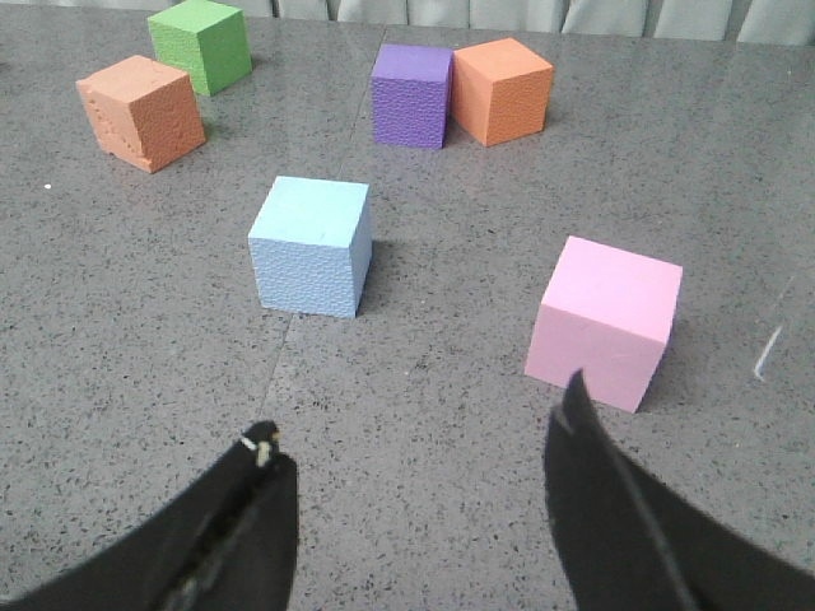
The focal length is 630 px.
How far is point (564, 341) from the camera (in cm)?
33.0
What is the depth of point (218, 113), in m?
0.568
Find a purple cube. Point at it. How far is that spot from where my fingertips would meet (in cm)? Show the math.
Where the fingertips would meet: pixel (419, 462), depth ≈ 11.7 cm
Purple cube: pixel (411, 75), depth ≈ 49.6 cm
Forward = object depth - fingertip depth = 49.6 - 11.7 = 37.9 cm
Right of the fingertips ≈ 0.4 cm
Down from the fingertips ≈ -20.1 cm
Distance = sqrt(forward^2 + right^2 + down^2) = sqrt(37.9^2 + 0.4^2 + (-20.1)^2) = 42.9 cm
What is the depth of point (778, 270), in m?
0.425
